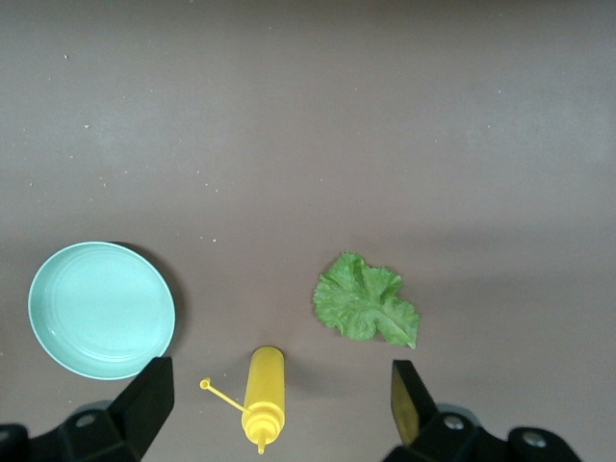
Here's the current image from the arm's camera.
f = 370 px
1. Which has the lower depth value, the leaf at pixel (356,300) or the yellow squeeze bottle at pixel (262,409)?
the yellow squeeze bottle
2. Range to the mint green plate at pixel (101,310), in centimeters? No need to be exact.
53 centimeters
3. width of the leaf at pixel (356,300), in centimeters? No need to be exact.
11 centimeters
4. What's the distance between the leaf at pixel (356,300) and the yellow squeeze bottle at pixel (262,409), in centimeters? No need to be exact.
19 centimeters
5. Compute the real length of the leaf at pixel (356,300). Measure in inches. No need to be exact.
6 inches
